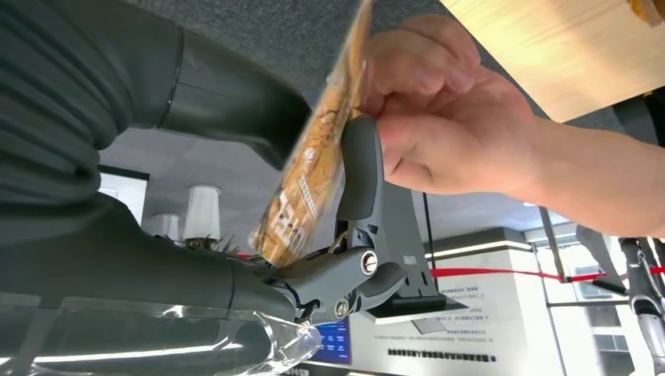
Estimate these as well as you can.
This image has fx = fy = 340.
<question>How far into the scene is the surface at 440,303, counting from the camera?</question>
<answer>119.9 cm</answer>
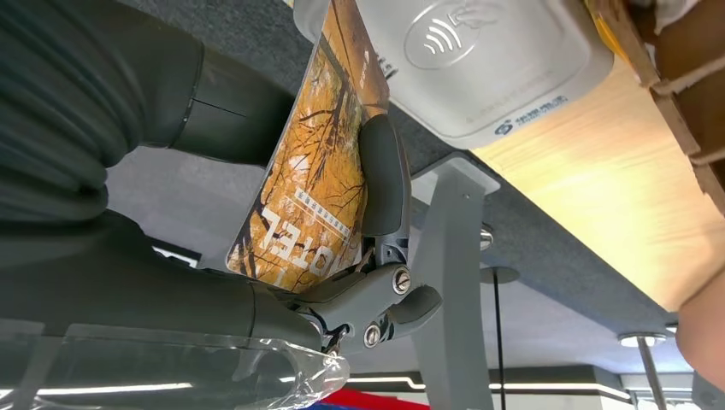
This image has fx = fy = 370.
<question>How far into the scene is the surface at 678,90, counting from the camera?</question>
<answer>10.7 cm</answer>
